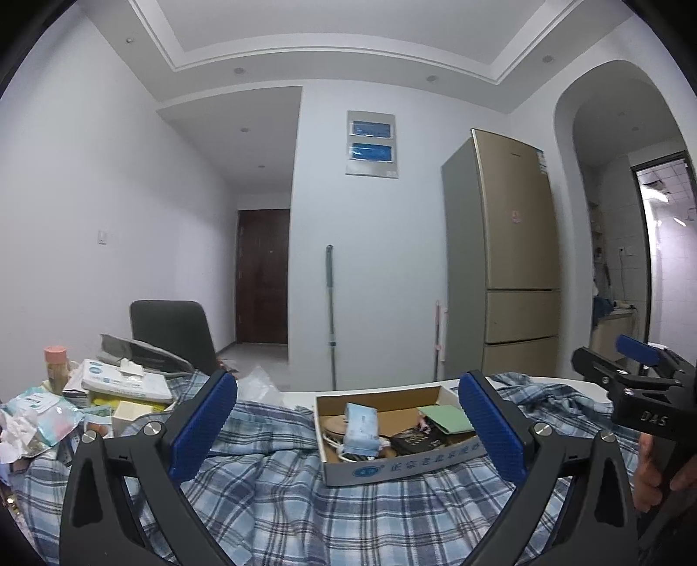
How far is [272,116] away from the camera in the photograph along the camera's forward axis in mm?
1885

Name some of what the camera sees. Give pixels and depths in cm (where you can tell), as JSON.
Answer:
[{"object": "gold fridge", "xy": [505, 261], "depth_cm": 107.7}, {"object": "blue-and-white plaid shirt", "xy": [283, 492], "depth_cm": 21.3}, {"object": "blue mask pack", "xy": [361, 429], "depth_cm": 29.0}, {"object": "shallow cardboard box", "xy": [392, 468], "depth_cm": 25.5}, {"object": "pink-lidded jar", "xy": [56, 364]}, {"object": "dark chair", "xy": [172, 331], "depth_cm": 83.0}]

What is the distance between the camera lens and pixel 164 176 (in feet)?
5.830

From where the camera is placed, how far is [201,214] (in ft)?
8.809

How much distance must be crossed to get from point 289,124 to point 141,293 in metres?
1.929

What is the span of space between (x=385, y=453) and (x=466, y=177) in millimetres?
1357

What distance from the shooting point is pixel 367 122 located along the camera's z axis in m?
1.506

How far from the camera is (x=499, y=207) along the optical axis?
107.0 centimetres

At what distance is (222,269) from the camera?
349.2 centimetres

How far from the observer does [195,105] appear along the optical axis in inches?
58.33

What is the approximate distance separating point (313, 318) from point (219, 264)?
8.283ft

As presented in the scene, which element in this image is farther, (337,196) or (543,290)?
(337,196)

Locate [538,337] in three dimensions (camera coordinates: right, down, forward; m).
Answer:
(0.968, 0.220, 1.099)

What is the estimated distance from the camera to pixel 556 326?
111.2cm

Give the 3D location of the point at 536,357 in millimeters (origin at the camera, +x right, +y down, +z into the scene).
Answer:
(966, 325, 1099)

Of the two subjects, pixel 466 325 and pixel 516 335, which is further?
pixel 466 325

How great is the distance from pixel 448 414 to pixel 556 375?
1512mm

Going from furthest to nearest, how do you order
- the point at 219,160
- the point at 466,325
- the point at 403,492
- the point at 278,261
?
the point at 278,261, the point at 219,160, the point at 466,325, the point at 403,492
